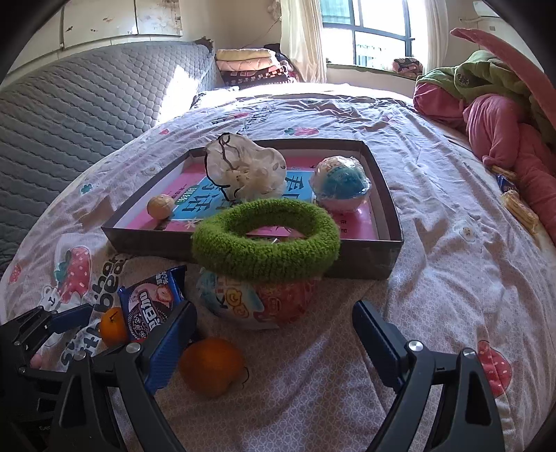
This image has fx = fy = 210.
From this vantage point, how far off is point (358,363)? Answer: Around 11 cm.
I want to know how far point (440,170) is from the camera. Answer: Maybe 27 cm.
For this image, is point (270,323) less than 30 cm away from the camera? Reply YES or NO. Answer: YES
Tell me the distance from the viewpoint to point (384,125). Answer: It's about 42 cm away.
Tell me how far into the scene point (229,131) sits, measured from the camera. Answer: I'd say 46 cm.
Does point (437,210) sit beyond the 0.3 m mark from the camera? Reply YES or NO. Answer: NO
